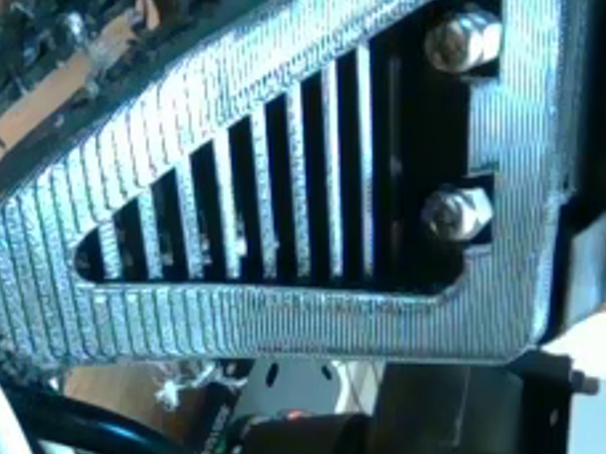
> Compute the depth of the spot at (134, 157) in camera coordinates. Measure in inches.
3.3 in
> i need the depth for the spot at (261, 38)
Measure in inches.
3.3 in
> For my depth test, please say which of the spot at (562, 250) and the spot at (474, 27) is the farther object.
the spot at (562, 250)
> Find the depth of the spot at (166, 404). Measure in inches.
15.7 in
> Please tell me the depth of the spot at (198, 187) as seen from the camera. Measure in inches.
3.5 in
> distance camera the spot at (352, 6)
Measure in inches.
3.5 in
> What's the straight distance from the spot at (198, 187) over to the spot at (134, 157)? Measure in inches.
0.4 in
